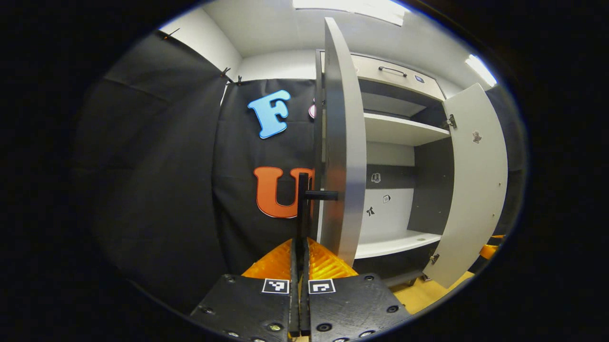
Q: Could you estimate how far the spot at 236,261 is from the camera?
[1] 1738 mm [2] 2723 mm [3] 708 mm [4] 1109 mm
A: 3
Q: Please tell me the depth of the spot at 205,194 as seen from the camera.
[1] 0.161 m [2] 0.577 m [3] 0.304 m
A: 2
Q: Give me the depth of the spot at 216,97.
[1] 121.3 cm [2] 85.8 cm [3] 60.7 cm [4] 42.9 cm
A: 3
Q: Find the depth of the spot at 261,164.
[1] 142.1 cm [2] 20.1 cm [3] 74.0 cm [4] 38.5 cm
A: 3
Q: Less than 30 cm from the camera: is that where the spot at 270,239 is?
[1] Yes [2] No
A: 2
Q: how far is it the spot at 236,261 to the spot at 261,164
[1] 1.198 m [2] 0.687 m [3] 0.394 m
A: 2
